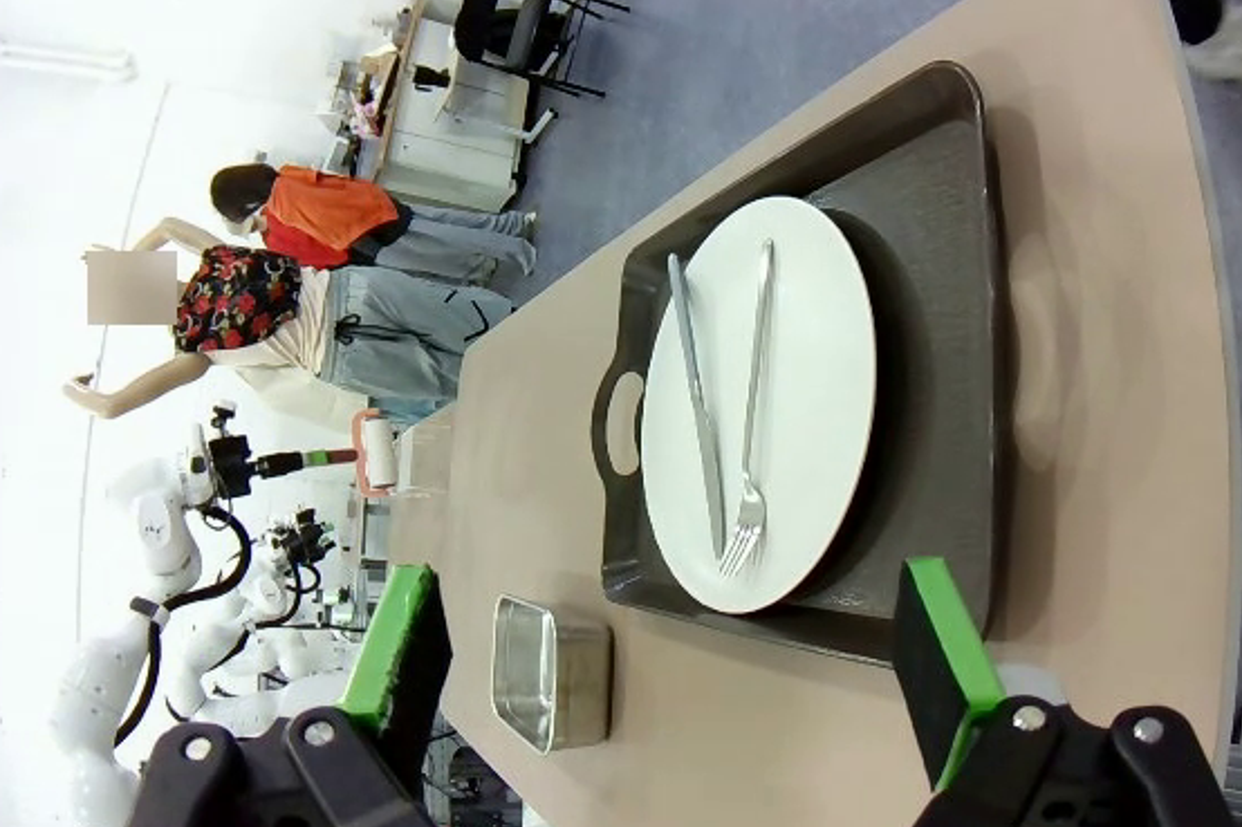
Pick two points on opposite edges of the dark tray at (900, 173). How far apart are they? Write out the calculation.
True size ≈ 29.7 cm
Edge pixels: (799, 144), (799, 644)
Size in pixels = 644 − 144 = 500 px
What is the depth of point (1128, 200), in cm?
30.5
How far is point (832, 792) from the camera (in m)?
0.40
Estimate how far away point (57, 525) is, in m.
3.17
